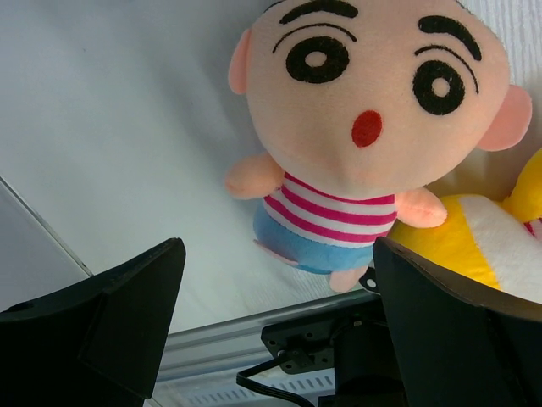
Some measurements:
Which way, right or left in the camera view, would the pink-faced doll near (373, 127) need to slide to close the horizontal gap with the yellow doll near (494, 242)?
Right
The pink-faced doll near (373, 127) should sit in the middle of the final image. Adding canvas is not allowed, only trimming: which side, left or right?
Left
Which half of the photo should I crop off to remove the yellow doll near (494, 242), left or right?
Right
